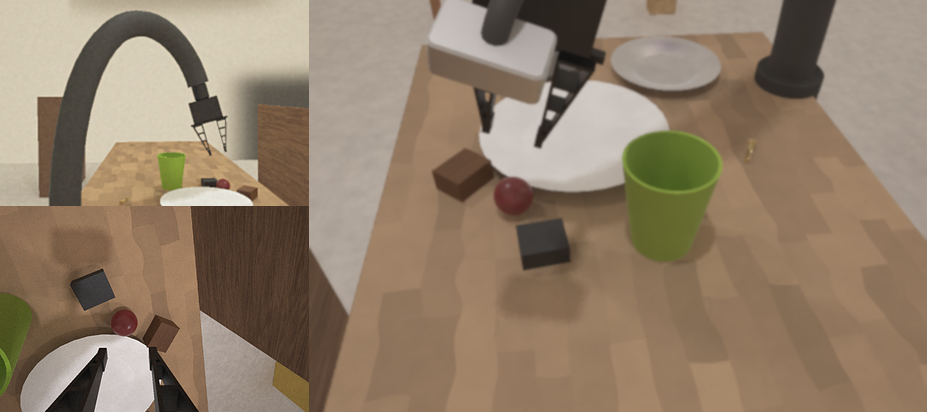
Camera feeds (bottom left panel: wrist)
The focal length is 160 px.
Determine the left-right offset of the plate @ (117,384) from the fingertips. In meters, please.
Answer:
It's 0.027 meters to the left.
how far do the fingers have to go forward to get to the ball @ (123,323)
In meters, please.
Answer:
Approximately 0.068 meters.
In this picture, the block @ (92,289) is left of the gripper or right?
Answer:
It's left for the block @ (92,289).
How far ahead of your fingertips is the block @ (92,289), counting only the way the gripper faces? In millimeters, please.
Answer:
About 73 millimeters.
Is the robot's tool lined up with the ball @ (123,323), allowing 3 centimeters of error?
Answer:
yes
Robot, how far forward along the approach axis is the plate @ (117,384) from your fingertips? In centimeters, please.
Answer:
About 9.7 centimeters.
